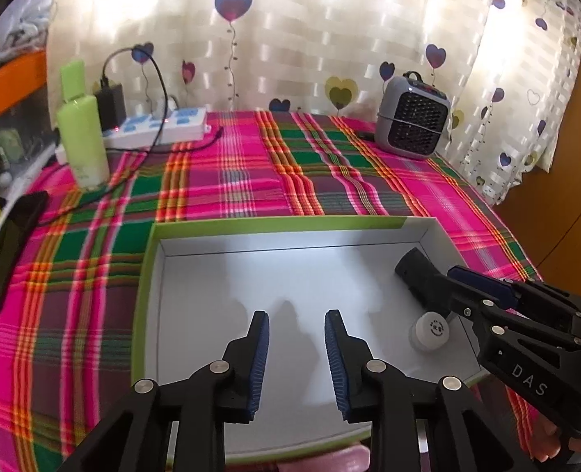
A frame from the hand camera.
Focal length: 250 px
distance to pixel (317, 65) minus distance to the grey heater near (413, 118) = 4 inches
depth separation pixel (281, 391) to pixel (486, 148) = 20 inches
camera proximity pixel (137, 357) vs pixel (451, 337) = pixel (137, 357)
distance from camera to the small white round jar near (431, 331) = 6 inches
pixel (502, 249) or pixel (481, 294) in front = pixel (481, 294)
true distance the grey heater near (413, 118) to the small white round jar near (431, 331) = 12 inches
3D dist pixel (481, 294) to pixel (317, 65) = 19 inches
